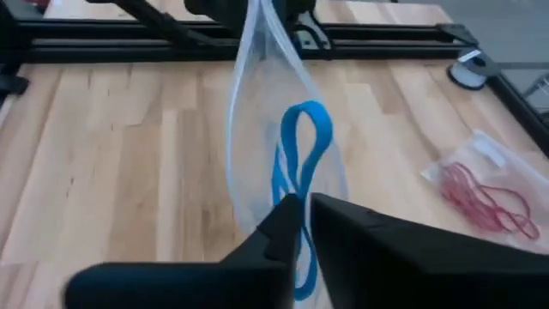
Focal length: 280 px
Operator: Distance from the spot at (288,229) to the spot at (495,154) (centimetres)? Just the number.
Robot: 44.4
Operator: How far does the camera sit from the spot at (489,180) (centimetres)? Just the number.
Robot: 36.4
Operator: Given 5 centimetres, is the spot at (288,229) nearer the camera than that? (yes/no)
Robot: No.
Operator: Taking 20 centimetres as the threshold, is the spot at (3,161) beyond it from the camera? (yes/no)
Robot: Yes.
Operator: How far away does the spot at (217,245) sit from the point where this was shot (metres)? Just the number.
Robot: 0.276
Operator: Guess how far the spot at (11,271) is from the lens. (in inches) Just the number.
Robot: 9.5
